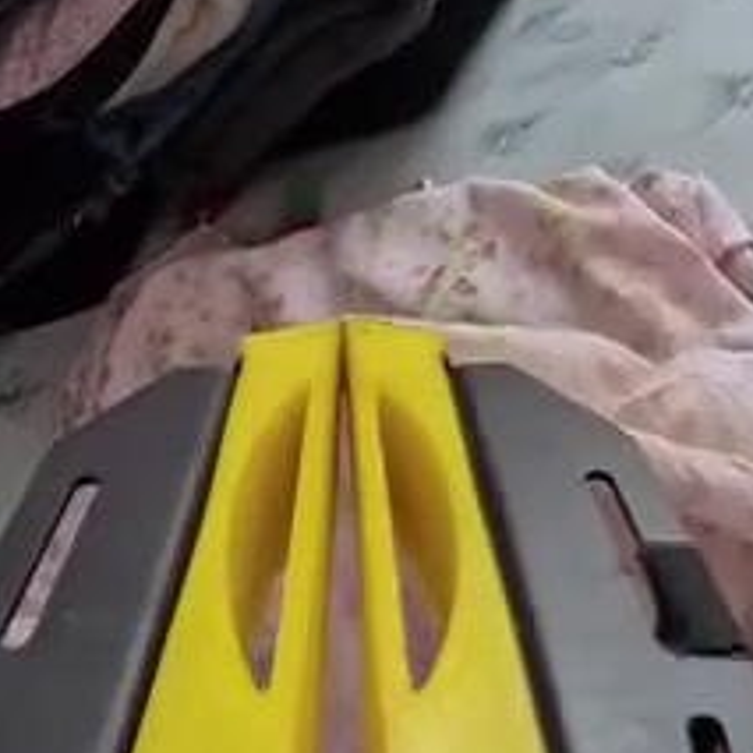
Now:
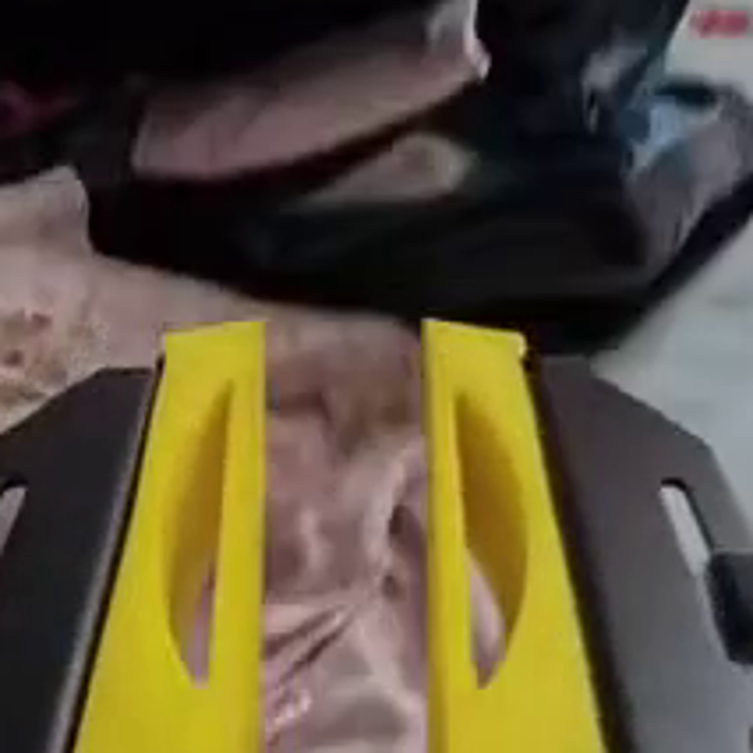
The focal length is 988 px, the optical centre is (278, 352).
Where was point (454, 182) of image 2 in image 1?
[241, 13]
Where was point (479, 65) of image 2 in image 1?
out of view
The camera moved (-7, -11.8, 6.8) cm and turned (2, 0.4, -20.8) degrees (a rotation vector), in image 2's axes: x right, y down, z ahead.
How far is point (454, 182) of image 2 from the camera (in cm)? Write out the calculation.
Same point in image 1: (241, 13)
Lens distortion: too large to triangulate
Depth by eye: about 71.2 cm
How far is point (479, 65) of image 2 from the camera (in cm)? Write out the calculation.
Same point in image 1: out of view, so can't triangulate
Depth by eye: about 59.2 cm
